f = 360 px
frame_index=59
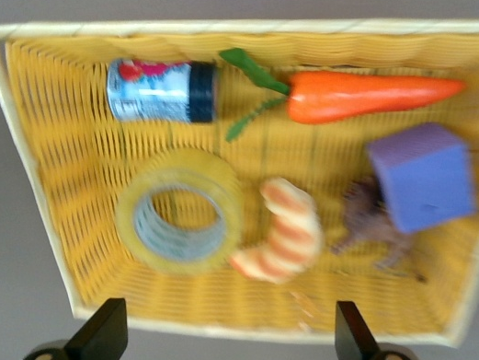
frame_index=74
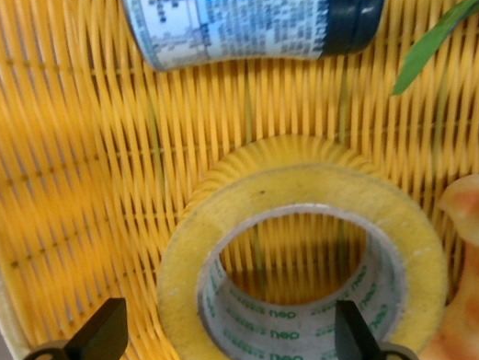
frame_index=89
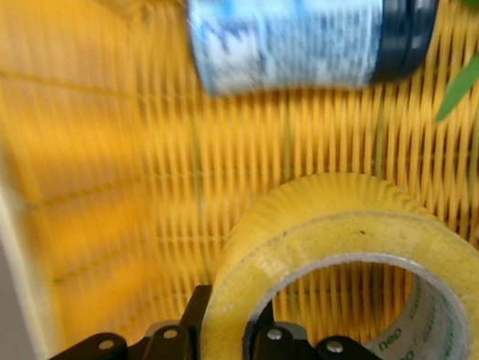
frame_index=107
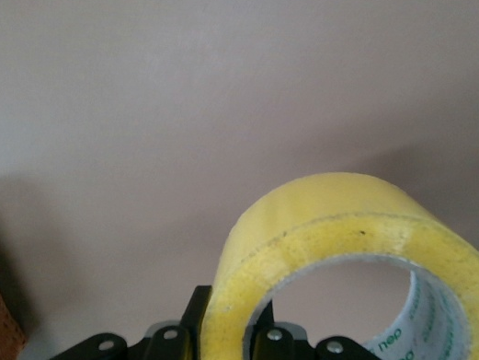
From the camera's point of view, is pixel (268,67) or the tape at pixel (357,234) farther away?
Pixel (268,67).
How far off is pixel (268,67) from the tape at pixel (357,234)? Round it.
Roughly 9 inches.
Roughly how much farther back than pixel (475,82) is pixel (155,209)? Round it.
Roughly 4 inches.
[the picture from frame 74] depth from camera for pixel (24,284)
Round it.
Roughly 6 inches.
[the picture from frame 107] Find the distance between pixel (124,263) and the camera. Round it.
Roughly 15 inches.
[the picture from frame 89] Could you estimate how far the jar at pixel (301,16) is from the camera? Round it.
Roughly 4 inches.
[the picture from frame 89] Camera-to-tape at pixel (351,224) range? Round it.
Roughly 4 inches.
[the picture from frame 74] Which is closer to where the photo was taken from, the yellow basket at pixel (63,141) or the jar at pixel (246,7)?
The jar.
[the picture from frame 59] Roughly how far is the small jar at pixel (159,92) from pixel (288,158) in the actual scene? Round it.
Roughly 5 inches.
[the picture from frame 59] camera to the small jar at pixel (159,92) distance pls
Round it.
Roughly 10 inches.
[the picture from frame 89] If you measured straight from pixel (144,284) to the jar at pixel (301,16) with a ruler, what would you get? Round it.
Roughly 6 inches.
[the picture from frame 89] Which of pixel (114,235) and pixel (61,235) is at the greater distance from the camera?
Pixel (114,235).
